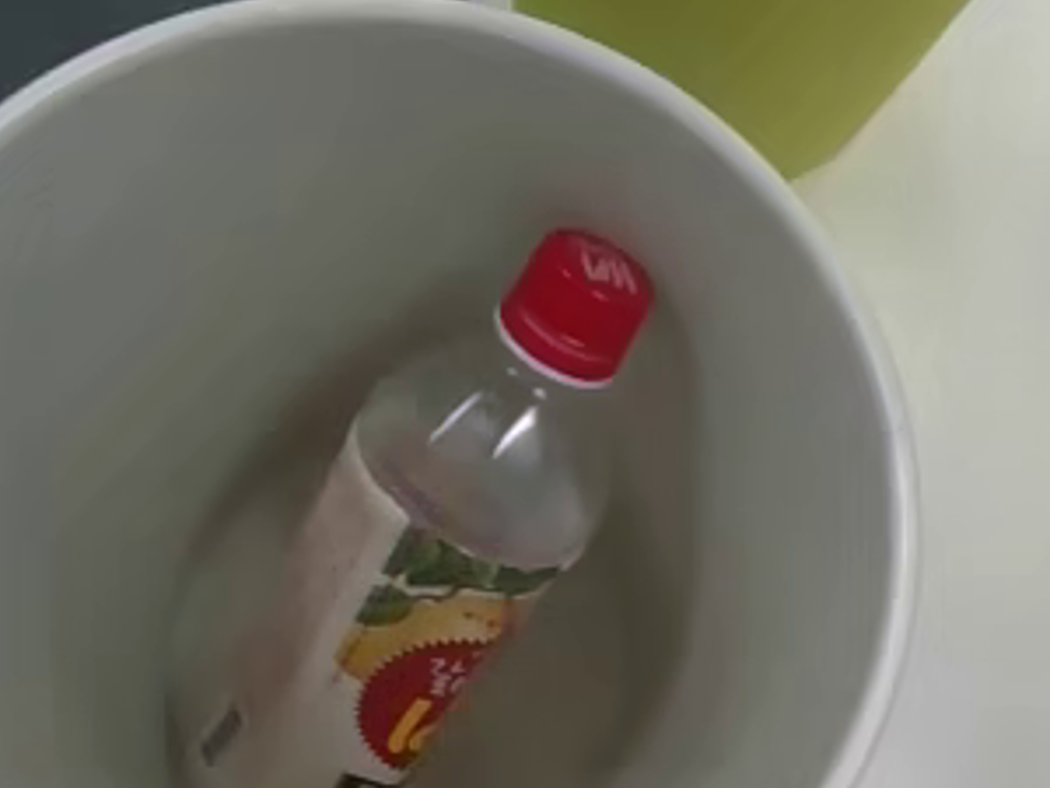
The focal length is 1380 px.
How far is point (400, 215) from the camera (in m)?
0.344
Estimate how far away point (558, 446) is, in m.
0.357
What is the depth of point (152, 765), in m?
0.399
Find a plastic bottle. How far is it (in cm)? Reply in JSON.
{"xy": [460, 492], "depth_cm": 34.3}
